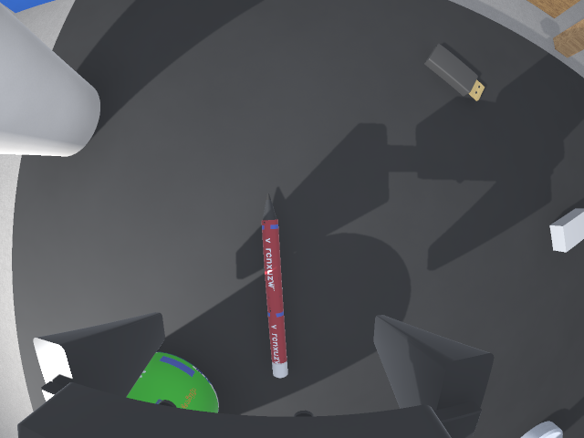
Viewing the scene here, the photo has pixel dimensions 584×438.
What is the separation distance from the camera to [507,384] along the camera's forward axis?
0.180 m

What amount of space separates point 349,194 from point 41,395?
33.7 cm

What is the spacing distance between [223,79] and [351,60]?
84 mm

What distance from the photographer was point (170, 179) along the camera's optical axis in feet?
0.567

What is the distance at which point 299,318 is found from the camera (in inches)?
6.93

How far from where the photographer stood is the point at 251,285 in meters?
0.175

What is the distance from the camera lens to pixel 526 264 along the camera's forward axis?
176mm

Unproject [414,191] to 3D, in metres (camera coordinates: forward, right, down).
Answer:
(0.174, 0.077, -0.017)

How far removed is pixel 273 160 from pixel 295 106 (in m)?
0.036

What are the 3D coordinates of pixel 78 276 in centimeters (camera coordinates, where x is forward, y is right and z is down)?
(17.4, -15.6, 4.2)

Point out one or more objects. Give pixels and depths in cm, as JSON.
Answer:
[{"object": "pen", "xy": [274, 289], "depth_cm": 16.6}, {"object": "block", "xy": [568, 231], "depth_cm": 16.0}, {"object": "cup", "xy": [41, 97], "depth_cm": 10.6}, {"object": "plug", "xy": [454, 72], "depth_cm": 16.2}]

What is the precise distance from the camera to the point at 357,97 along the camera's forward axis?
6.76 inches

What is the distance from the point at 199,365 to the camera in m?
0.177

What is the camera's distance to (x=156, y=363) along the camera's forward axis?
6.14 inches

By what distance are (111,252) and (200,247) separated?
66 millimetres
